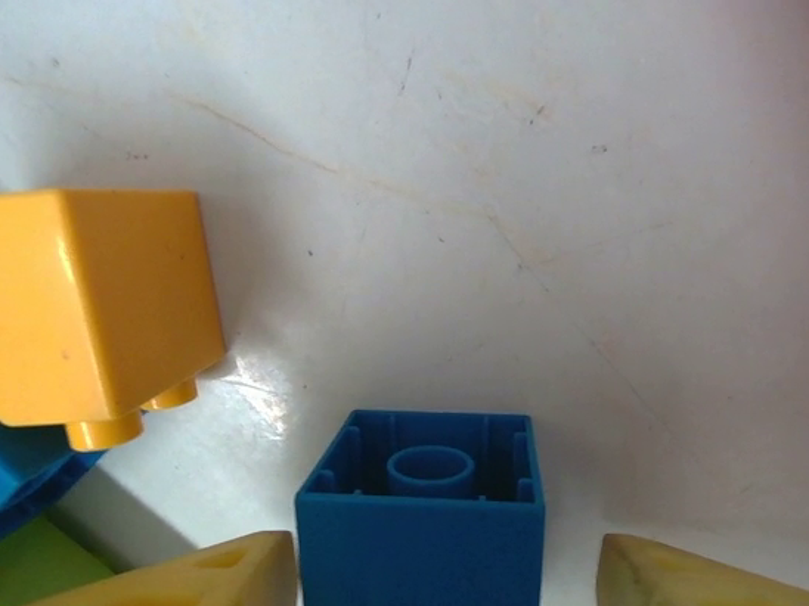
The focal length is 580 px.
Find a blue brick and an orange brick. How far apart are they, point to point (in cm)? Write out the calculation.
Blue brick: at (418, 590), depth ≈ 7.7 cm
Orange brick: at (89, 310), depth ≈ 7.1 cm
Offset across the image ≈ 5.4 cm
Depth offset = 7.7 - 7.1 = 0.6 cm
Total distance = √(offset across the image² + depth offset²) = √(5.4² + 0.6²) = 5.4 cm
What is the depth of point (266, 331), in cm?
10.1
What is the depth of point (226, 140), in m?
0.094
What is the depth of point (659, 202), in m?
0.090
